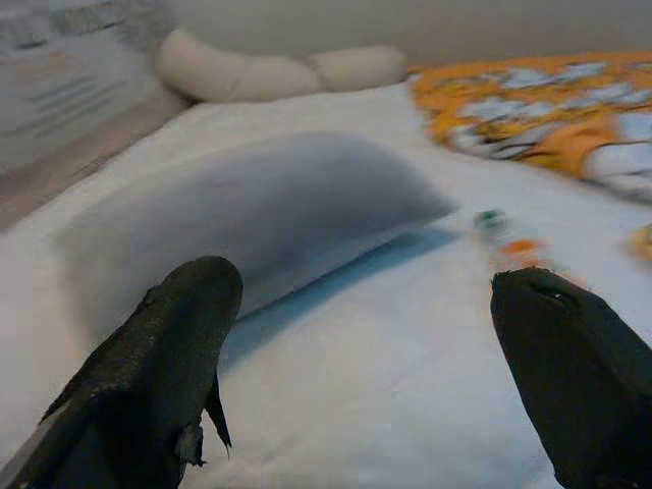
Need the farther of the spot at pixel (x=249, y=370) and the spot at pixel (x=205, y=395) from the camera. spot at pixel (x=249, y=370)
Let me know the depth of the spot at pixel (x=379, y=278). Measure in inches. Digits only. 19
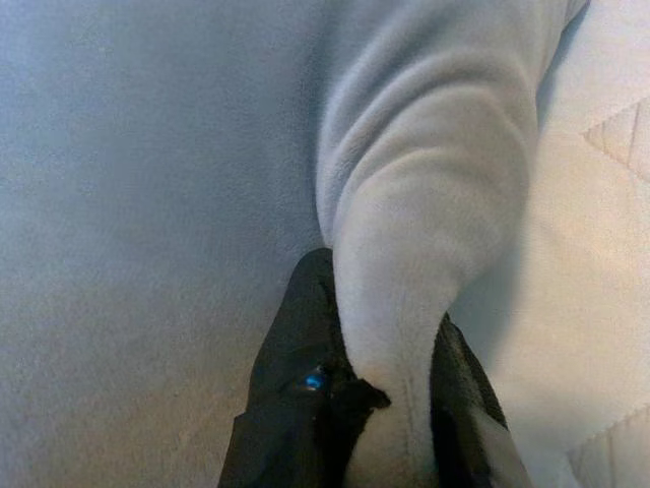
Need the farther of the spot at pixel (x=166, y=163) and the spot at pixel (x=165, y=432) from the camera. spot at pixel (x=166, y=163)
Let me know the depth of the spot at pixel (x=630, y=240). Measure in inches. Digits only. 5
